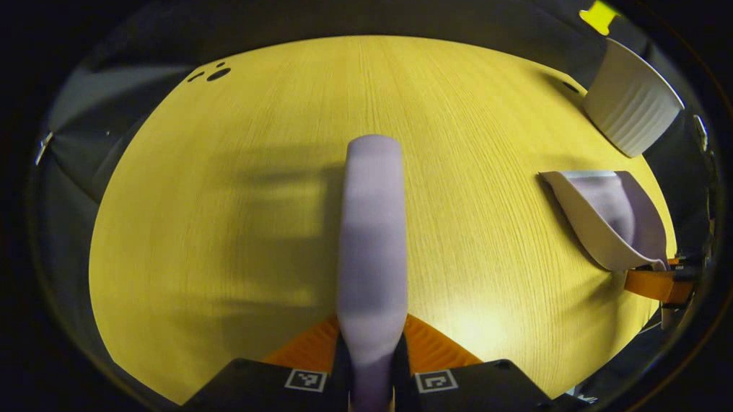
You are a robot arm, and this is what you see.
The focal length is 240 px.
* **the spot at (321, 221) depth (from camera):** 7 inches.
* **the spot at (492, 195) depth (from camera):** 8 inches.
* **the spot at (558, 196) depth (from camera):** 7 inches.
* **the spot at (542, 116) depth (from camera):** 10 inches.
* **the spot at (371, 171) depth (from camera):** 5 inches.
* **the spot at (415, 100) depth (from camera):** 10 inches.
